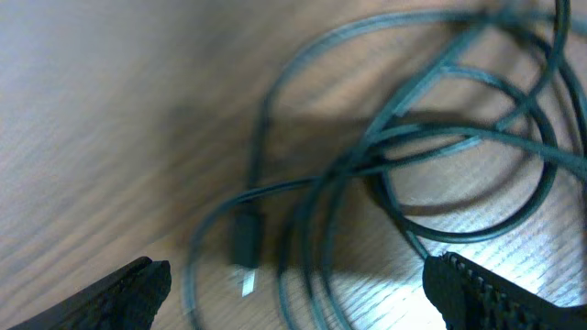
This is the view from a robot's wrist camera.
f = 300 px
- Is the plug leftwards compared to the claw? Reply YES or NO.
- YES.
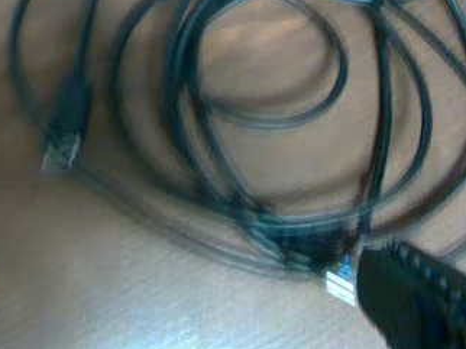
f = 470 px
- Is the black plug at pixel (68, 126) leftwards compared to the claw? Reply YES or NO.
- YES.
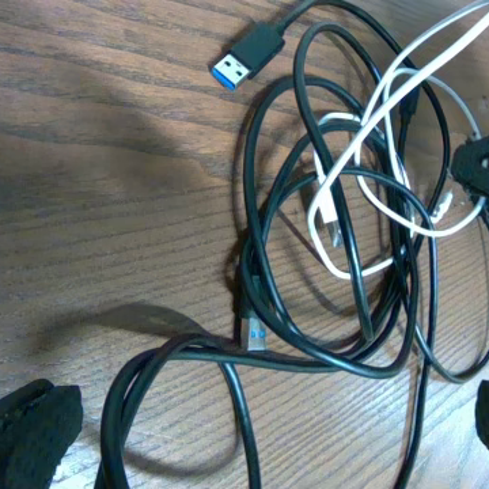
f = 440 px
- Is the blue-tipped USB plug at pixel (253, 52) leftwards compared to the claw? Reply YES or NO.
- YES.
